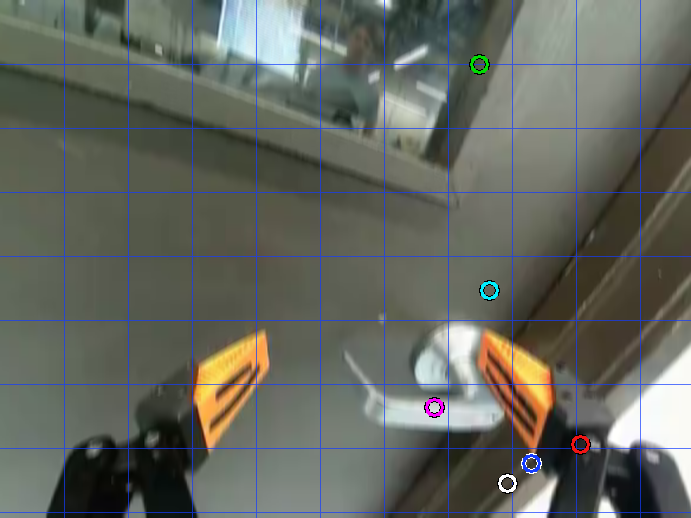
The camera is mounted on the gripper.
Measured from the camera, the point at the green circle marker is 18.1 cm away.
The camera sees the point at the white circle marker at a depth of 26.6 cm.
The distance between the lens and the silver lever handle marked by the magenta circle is 20.6 cm.
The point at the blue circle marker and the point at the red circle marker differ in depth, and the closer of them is the point at the red circle marker.
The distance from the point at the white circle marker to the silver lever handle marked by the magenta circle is 16.7 cm.
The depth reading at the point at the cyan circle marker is 25.3 cm.
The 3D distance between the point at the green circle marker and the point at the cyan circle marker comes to 17.7 cm.
